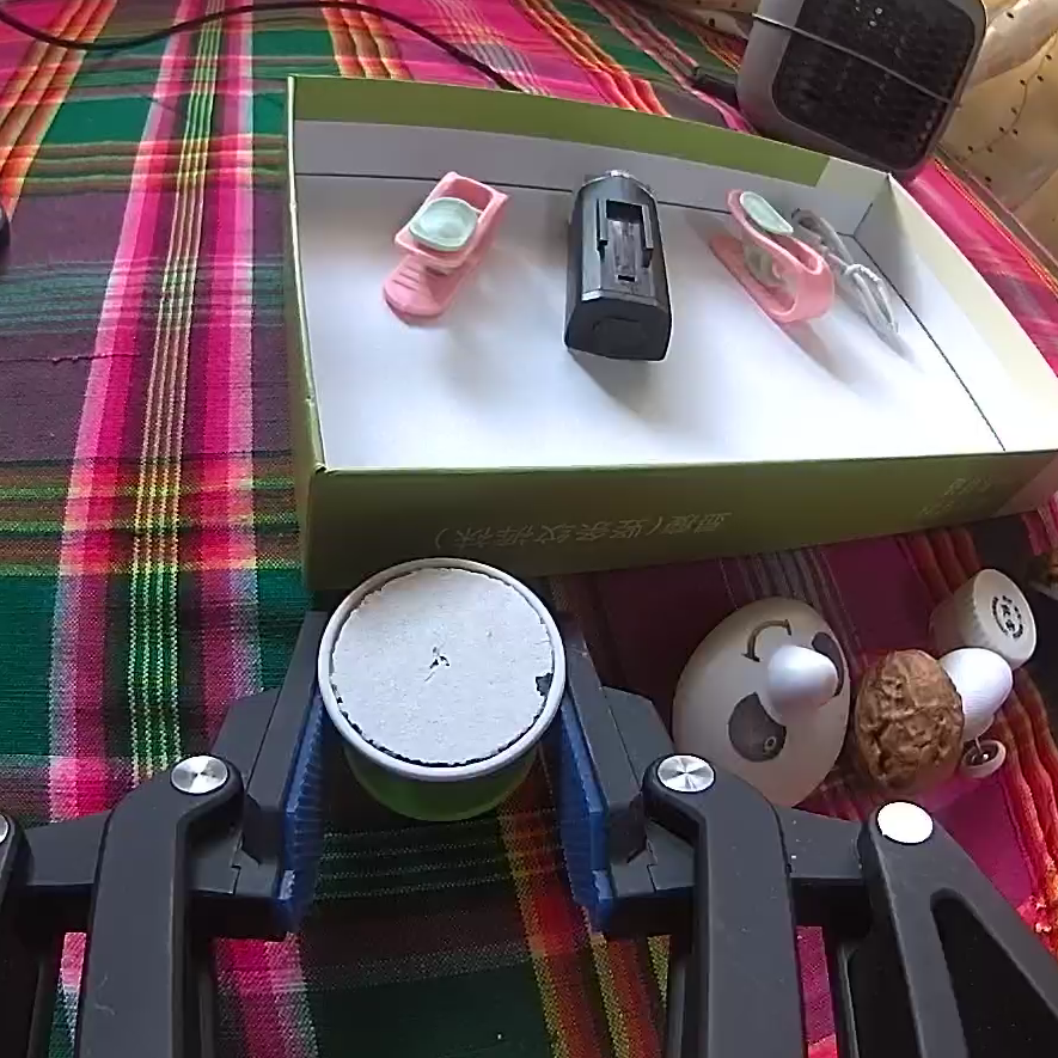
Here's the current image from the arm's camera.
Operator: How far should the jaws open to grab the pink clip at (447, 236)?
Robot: 20 mm
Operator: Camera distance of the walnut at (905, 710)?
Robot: 114 mm
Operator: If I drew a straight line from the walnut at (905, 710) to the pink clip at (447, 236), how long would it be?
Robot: 145 mm
